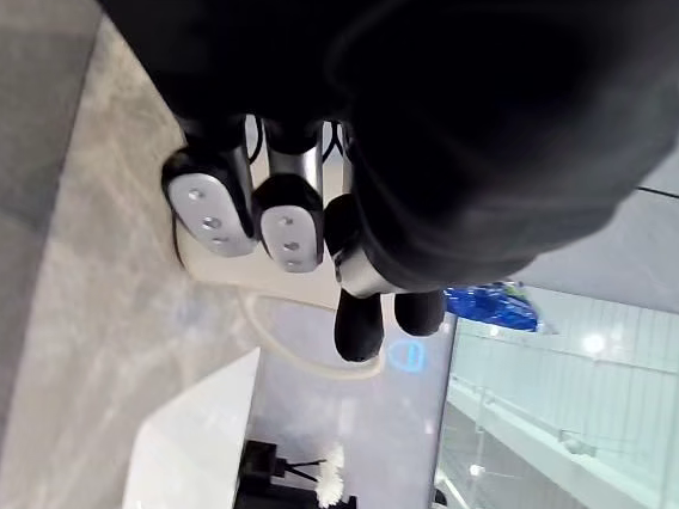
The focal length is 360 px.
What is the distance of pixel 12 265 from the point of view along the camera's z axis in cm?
9.8

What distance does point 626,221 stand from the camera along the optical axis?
633 mm

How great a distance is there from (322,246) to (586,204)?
72mm

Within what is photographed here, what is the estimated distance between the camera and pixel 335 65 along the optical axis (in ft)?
0.204

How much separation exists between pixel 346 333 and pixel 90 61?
0.114 metres

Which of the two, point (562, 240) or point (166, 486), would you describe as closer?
point (562, 240)

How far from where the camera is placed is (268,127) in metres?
0.099

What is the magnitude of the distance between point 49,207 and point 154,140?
0.189ft

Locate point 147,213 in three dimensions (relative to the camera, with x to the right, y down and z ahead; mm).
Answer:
(-78, -16, 152)

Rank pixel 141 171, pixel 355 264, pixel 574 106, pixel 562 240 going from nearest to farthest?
pixel 574 106 < pixel 562 240 < pixel 355 264 < pixel 141 171

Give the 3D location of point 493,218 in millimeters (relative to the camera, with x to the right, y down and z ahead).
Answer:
(28, -6, 65)

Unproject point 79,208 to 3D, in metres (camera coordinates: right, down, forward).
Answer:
(-0.079, -0.014, 0.114)

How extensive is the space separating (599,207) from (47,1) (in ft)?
0.470

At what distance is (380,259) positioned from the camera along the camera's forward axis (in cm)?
8.3

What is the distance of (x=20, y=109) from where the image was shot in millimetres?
100

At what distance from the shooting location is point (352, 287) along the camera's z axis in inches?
4.29

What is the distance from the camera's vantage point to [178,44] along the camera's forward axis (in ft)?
0.205

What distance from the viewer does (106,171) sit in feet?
0.409

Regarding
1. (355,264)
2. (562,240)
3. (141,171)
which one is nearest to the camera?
(562,240)

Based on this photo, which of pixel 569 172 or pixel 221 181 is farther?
pixel 221 181

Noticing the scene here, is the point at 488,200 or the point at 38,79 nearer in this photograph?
the point at 488,200

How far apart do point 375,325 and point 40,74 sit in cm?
12.0
